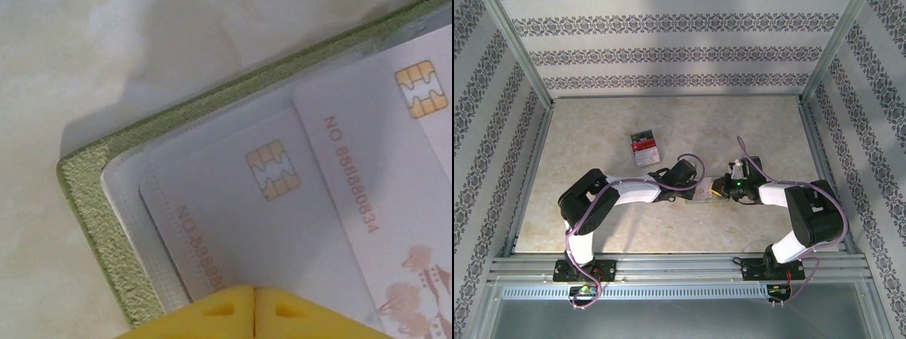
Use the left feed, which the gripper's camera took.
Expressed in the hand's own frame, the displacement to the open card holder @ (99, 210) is 3.3 centimeters to the left, 1.6 centimeters up and 1.2 centimeters forward.
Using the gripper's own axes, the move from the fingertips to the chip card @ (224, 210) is 0.6 centimeters to the left, 1.6 centimeters up and 1.2 centimeters forward.
